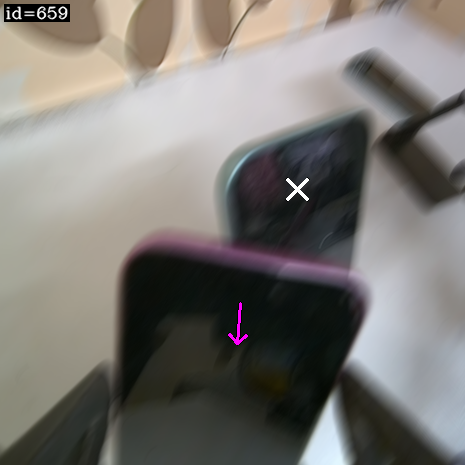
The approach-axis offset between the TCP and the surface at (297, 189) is 30 mm.
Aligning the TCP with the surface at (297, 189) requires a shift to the right.
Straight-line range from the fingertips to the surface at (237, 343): 25 mm.
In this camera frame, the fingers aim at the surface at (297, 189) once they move up.
